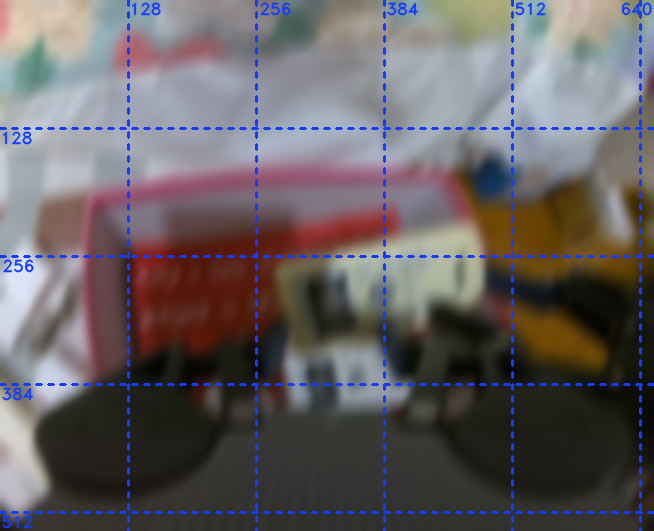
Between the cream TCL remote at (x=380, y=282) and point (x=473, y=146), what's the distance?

32.9cm

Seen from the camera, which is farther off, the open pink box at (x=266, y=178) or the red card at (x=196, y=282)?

the red card

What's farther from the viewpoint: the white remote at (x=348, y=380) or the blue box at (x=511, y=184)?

the blue box

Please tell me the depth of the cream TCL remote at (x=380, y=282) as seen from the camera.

15.6cm

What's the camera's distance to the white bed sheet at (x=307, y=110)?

29.3cm

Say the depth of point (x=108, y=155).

25.4cm

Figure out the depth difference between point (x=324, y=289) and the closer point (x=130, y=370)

8.1cm

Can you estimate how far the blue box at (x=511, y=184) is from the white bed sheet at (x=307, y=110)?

31.9cm

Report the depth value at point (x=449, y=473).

4.2cm

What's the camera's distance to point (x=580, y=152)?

31.1cm

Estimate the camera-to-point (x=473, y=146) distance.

37.9cm

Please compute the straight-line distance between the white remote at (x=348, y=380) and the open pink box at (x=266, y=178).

15.9cm

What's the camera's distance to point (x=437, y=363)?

8.3cm

